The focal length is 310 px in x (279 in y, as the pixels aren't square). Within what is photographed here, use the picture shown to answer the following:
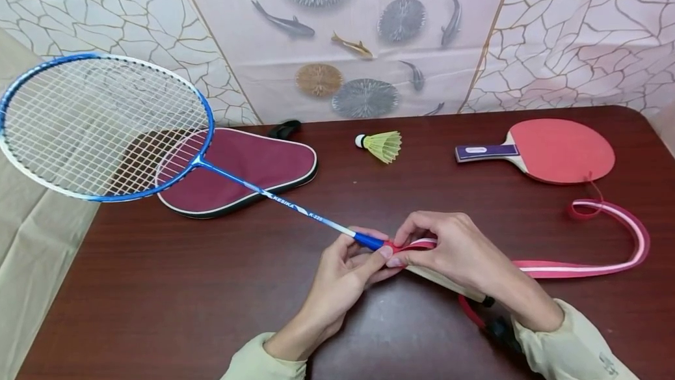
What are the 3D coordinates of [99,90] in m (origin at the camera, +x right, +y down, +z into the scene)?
(-0.300, -0.139, 0.396)

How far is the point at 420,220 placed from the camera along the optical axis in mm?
358

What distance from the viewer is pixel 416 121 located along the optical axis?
62.2 centimetres

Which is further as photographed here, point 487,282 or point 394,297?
point 394,297

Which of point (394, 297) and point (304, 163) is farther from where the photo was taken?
point (304, 163)

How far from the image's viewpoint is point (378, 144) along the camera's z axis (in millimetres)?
544

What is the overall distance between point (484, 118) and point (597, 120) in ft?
0.64

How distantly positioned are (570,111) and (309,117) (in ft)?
1.63

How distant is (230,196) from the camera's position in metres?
0.56

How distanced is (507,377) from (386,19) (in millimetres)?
527

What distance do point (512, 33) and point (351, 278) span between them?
1.410 feet

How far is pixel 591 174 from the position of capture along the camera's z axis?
0.48 metres

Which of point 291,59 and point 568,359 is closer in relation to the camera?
point 568,359

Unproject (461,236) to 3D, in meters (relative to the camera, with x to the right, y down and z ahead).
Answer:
(0.130, 0.053, 0.328)

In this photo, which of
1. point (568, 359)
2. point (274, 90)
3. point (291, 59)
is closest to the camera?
point (568, 359)

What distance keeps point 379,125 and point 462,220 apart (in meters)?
0.35

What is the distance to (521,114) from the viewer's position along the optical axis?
0.59 metres

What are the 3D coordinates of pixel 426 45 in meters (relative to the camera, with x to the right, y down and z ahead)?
(0.130, -0.233, 0.447)

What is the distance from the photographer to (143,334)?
0.46m

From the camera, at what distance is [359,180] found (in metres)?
0.56

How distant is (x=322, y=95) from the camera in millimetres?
558

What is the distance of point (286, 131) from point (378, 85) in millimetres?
199

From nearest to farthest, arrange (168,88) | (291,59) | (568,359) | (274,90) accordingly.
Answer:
(568,359) → (168,88) → (291,59) → (274,90)
